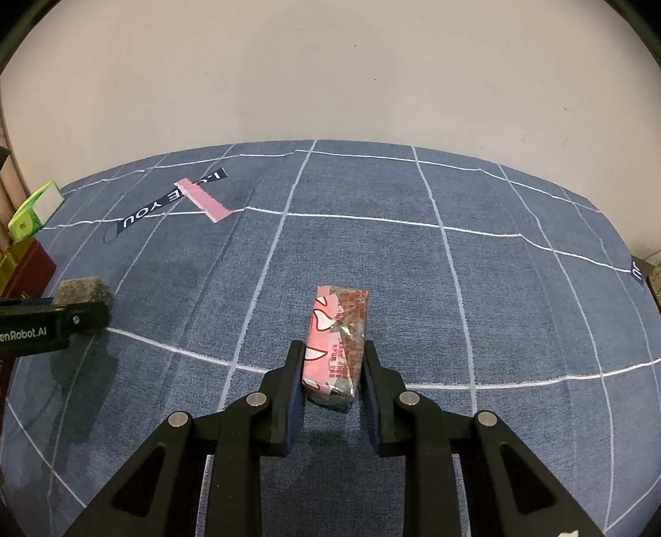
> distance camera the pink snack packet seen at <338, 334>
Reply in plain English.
104 millimetres from the camera.
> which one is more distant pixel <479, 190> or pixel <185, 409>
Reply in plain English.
Pixel <479, 190>, I'd say.
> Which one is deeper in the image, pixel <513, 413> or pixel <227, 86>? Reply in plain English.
I think pixel <227, 86>.
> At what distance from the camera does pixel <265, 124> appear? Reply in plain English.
Its depth is about 318 millimetres.
